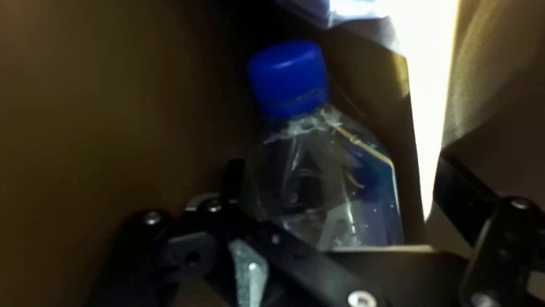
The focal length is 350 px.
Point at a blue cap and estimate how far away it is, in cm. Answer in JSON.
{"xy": [290, 79], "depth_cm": 13.4}
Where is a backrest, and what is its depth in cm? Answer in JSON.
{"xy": [90, 122], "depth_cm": 9.8}
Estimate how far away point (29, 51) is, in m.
0.08
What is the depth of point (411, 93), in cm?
14.3
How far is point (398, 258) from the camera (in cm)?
9.3
